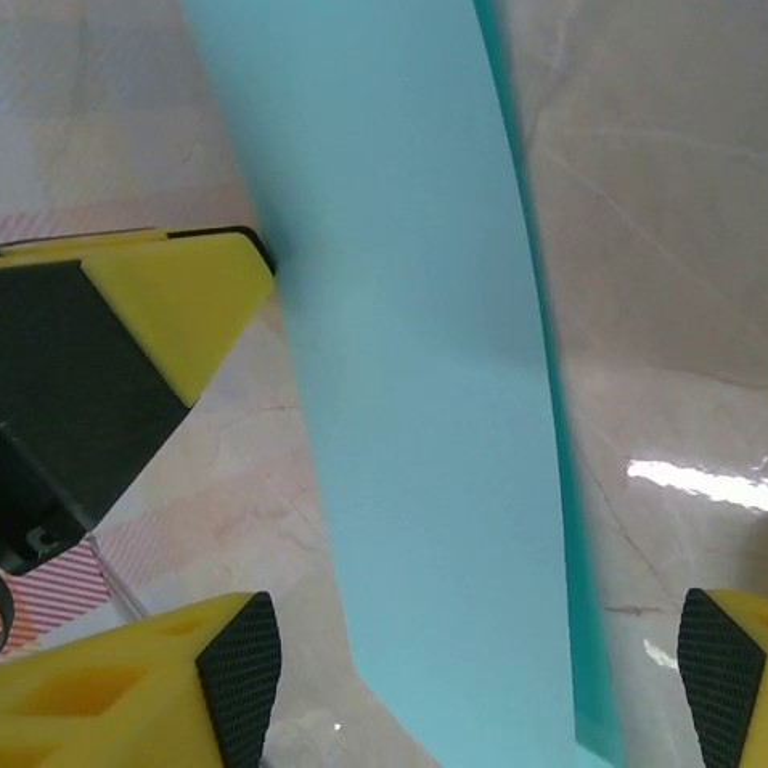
Input: Should the hand be moved left or right to match up with the turquoise paper at <359, 102>?
[a] right
[b] left
Output: b
Input: The turquoise paper at <359, 102>: how far above or below the gripper axis, as the wrist camera sees it?
[a] down: 68 mm
[b] up: 68 mm
Output: b
Input: What depth does the camera see the turquoise paper at <359, 102> at?
[a] 30 mm
[b] 48 mm
[c] 123 mm
[d] 76 mm
Output: c
